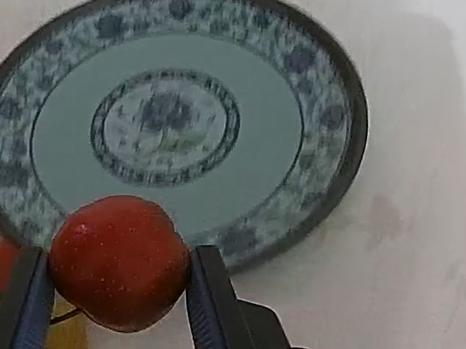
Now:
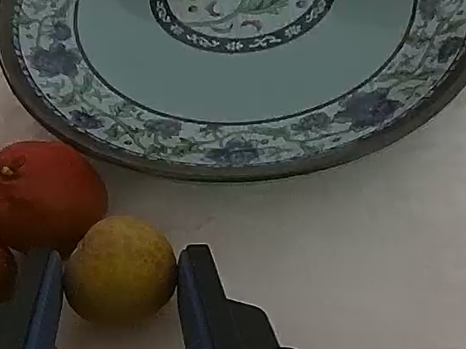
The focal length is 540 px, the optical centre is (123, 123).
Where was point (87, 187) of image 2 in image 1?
hidden
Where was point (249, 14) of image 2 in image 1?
[164, 153]
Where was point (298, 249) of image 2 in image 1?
[173, 338]
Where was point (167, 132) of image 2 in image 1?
hidden
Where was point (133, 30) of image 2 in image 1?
[74, 155]
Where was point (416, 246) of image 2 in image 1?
hidden
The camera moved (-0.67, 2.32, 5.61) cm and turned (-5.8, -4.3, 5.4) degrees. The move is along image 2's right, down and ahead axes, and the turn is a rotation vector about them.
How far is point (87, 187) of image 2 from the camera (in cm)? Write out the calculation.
Match in image 1: hidden, so can't triangulate
Depth by eye ≈ 13.5 cm
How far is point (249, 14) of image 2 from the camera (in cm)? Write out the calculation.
Match in image 1: (164, 153)
Lens distortion: small
With the camera's turn undone = (164, 153) rotated by (5.8, 4.3, -5.4) degrees = (205, 92)
Parallax in y = 92 - 14 = 78 px
Pixels from centre = 92 - 123 = -31 px
Depth = (focal length * move down - pixels from centre * move ahead) / parallax = (540 * 2.32 - (-31) * 5.61) / 78 = (1252.8 - (-173.91)) / 78 = 1426.71 / 78 = 18.3 cm
